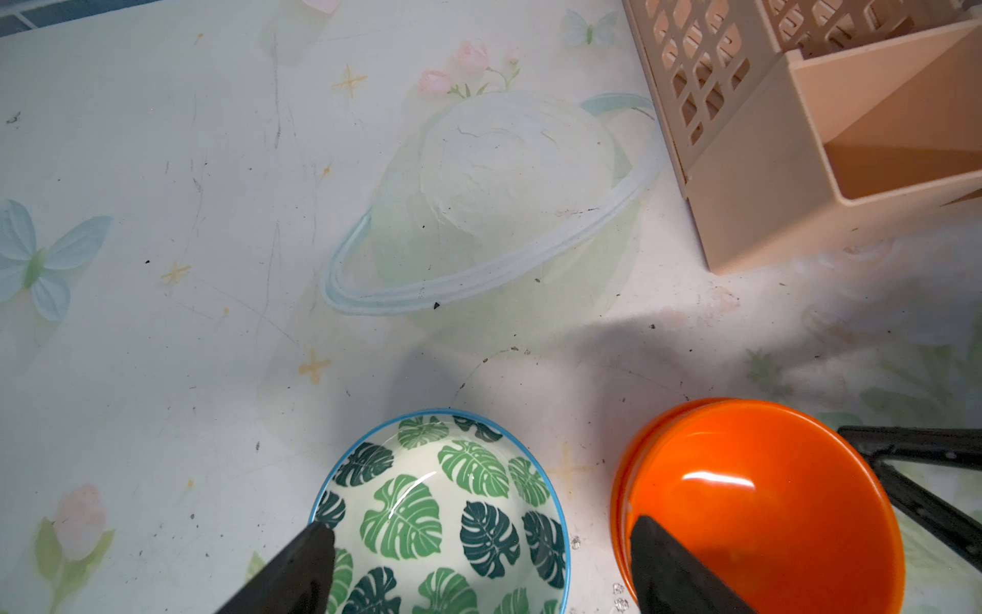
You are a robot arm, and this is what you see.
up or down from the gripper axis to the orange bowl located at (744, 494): down
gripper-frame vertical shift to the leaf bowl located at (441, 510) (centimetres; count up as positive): -9
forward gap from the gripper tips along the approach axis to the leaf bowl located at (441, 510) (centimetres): 7
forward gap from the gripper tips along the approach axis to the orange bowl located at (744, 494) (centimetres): 6
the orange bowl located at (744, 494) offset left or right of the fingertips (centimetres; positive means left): -14
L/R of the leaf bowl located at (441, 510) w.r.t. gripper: left
